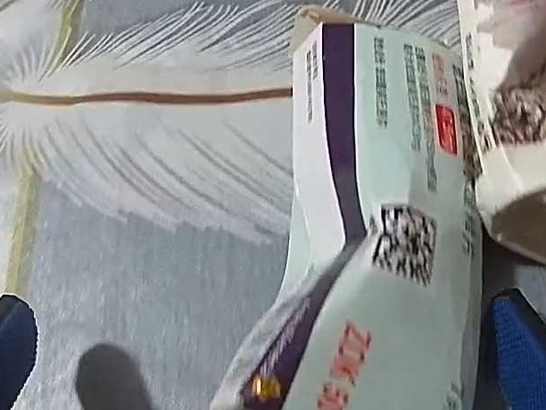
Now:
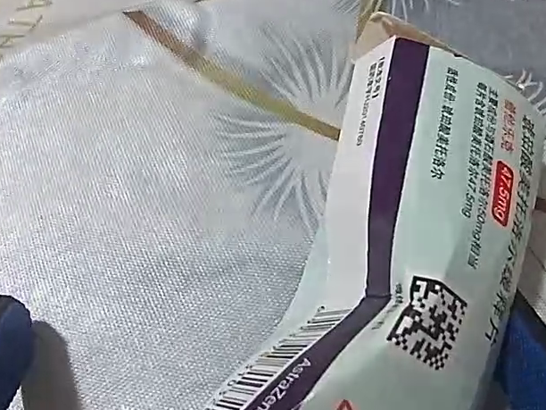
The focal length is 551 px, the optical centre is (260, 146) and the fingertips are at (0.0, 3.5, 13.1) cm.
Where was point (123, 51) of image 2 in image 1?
out of view
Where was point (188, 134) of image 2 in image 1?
out of view
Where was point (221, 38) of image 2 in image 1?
out of view
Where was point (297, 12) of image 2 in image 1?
[18, 23]
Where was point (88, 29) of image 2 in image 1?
out of view
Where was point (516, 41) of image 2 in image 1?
out of view
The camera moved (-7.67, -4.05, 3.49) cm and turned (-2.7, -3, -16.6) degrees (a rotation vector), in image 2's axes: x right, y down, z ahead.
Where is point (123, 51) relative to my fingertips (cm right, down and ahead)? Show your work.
Same point in image 1: out of view, so can't triangulate
Estimated depth ≈ 15.9 cm
Right of the camera ≈ -4.1 cm
Down from the camera ≈ -2.8 cm
From the fingertips = (right, down, depth) − fingertips = (-4.1, -2.8, 15.9) − (0.0, 3.5, 13.1) = (-4.1, -6.3, 2.8) cm
Would the fingertips close on that exact spot? no
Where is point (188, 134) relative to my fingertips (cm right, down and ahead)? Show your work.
Same point in image 1: out of view, so can't triangulate
Estimated depth ≈ 14.1 cm
Right of the camera = (x − centre x) × depth ÷ focal length = (188 − 260) × 14.1 ÷ 551 = -1.8 cm
Down from the camera = (y − centre y) × depth ÷ focal length = (134 − 146) × 14.1 ÷ 551 = -0.3 cm
From the fingertips = (right, down, depth) − fingertips = (-1.8, -0.3, 14.1) − (0.0, 3.5, 13.1) = (-1.8, -3.8, 1.0) cm
Would the fingertips close on that exact spot? no
